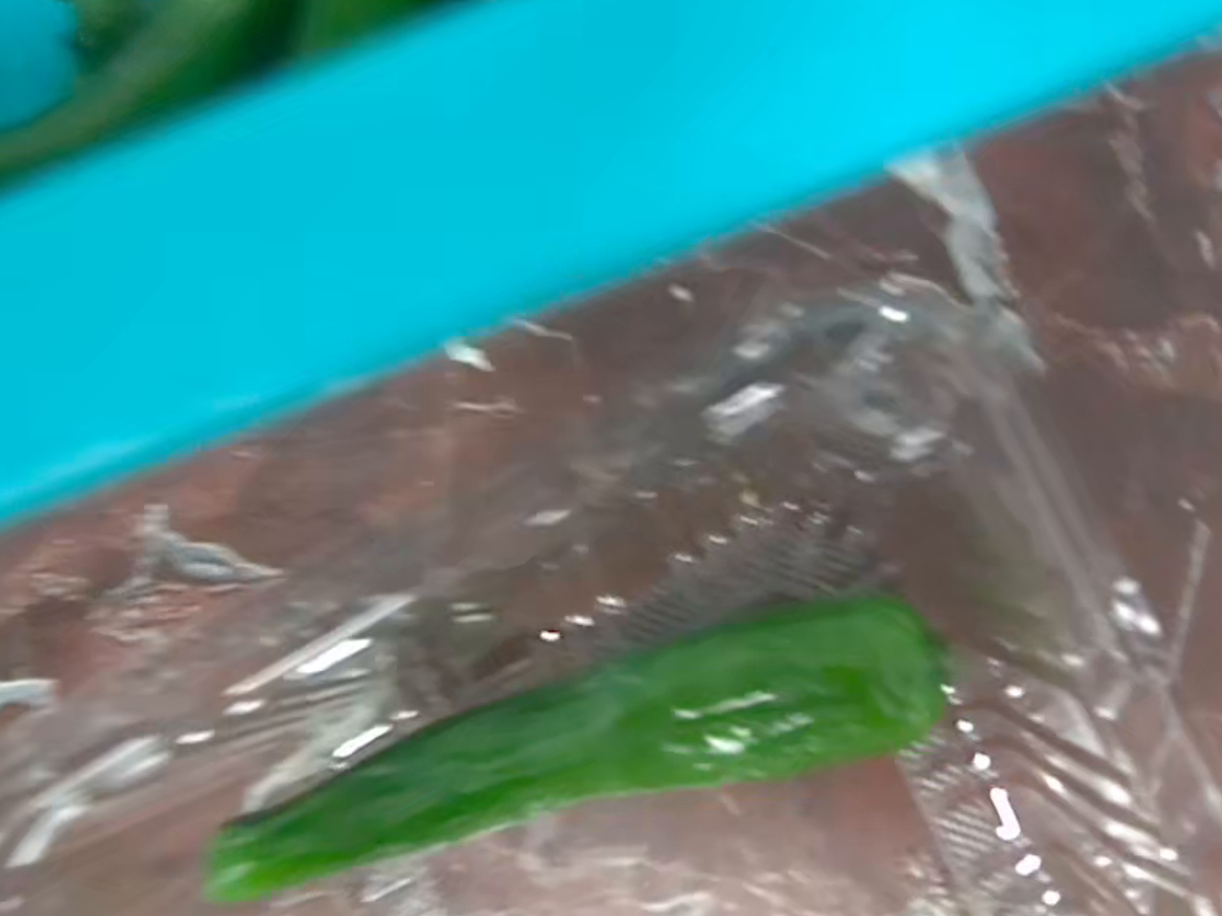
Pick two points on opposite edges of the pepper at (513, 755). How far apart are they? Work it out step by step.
Actual size ≈ 11.4 cm
Opposite edges: (250, 816), (943, 656)
Size in pixels = √((943 - 250)² + (816 - 656)²) = 711 px
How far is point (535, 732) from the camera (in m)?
0.148
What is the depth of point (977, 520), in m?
0.158
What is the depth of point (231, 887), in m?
0.155
